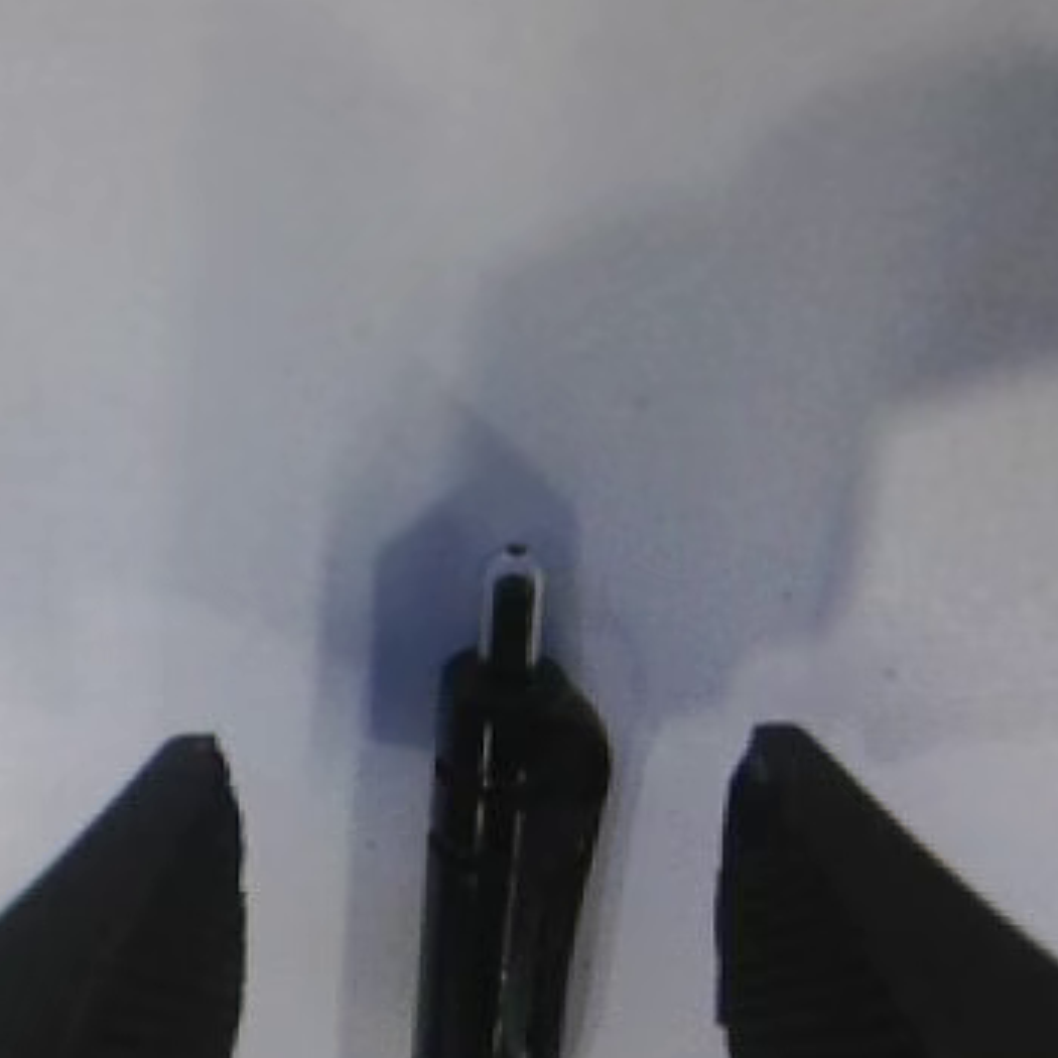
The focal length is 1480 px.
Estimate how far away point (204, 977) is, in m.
0.105
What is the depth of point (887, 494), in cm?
13.0
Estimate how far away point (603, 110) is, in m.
0.120
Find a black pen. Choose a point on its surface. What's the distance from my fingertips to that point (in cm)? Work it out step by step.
Where the fingertips would meet: pixel (469, 774), depth ~ 12.1 cm
Black pen: pixel (509, 917), depth ~ 13.2 cm
Ahead = object depth - fingertip depth = 13.2 - 12.1 = 1.1 cm
Right of the fingertips ~ 0.3 cm
Down from the fingertips ~ 1.5 cm
Distance = sqrt(ahead**2 + right**2 + down**2) = sqrt(1.1**2 + 0.3**2 + 1.5**2) = 1.9 cm
